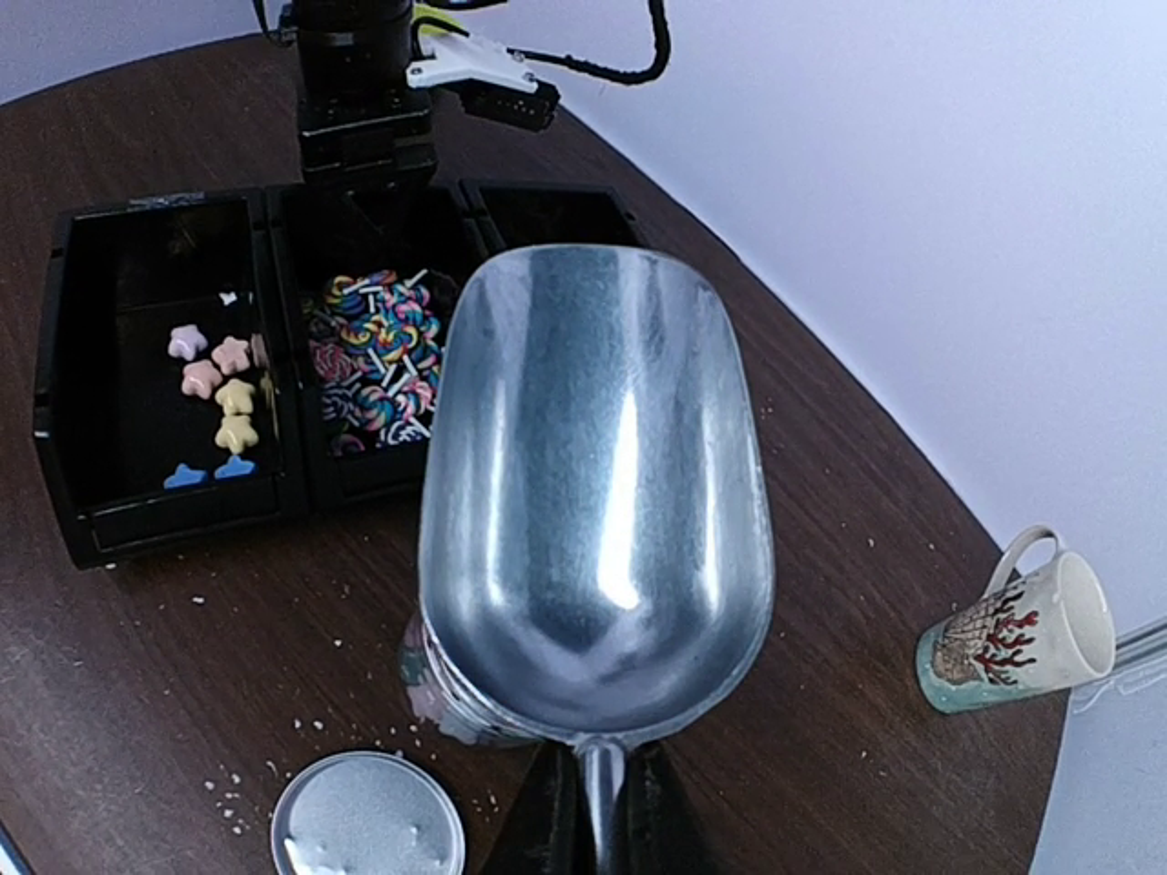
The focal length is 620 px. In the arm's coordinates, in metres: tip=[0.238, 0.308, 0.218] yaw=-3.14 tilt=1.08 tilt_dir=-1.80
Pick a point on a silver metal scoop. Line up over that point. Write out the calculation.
Silver metal scoop: at (597, 545)
Going straight down, the gripper lands at: (429, 792)
Offset right in the picture ≈ -0.003 m
Offset up in the picture ≈ 0.037 m
Picture right, in the arm's axes = (cos(yaw), sin(yaw)) = (cos(-3.14), sin(-3.14)) = (-1.000, -0.002)
Picture up, in the arm's axes = (-sin(yaw), cos(yaw)) = (0.002, -1.000)
Move = offset right · picture right + offset up · picture up = -0.003 · (-1.000, -0.002) + 0.037 · (0.002, -1.000) = (0.003, -0.037) m
Target = tip + move = (0.238, 0.308) + (0.003, -0.037) = (0.241, 0.271) m
Distance to move = √(0.003² + (-0.037)²) = 0.037 m
Lined up to begin with (within 0.02 m)? 0.037 ≥ 0.02, so no
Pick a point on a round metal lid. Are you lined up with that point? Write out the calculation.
Round metal lid: at (361, 812)
Going straight down, the gripper lands at: (429, 792)
Offset right in the picture ≈ -0.030 m
Offset up in the picture ≈ -0.014 m
Picture right, in the arm's axes = (cos(yaw), sin(yaw)) = (cos(-3.14), sin(-3.14)) = (-1.000, -0.002)
Picture up, in the arm's axes = (-sin(yaw), cos(yaw)) = (0.002, -1.000)
Move = offset right · picture right + offset up · picture up = -0.030 · (-1.000, -0.002) + (-0.014) · (0.002, -1.000) = (0.030, 0.014) m
Target = tip + move = (0.238, 0.308) + (0.030, 0.014) = (0.268, 0.322) m
Distance to move = √(0.030² + 0.014²) = 0.033 m
Lined up (within 0.02 m)? 0.033 ≥ 0.02, so no
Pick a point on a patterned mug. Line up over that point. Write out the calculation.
Patterned mug: at (1034, 637)
Going straight down, the gripper lands at: (429, 792)
Offset right in the picture ≈ 0.352 m
Offset up in the picture ≈ 0.066 m
Picture right, in the arm's axes = (cos(yaw), sin(yaw)) = (cos(-3.14), sin(-3.14)) = (-1.000, -0.002)
Picture up, in the arm's axes = (-sin(yaw), cos(yaw)) = (0.002, -1.000)
Move = offset right · picture right + offset up · picture up = 0.352 · (-1.000, -0.002) + 0.066 · (0.002, -1.000) = (-0.352, -0.067) m
Target = tip + move = (0.238, 0.308) + (-0.352, -0.067) = (-0.114, 0.241) m
Distance to move = √((-0.352)² + (-0.067)²) = 0.358 m
Lined up to begin with (within 0.02 m)? 0.358 ≥ 0.02, so no
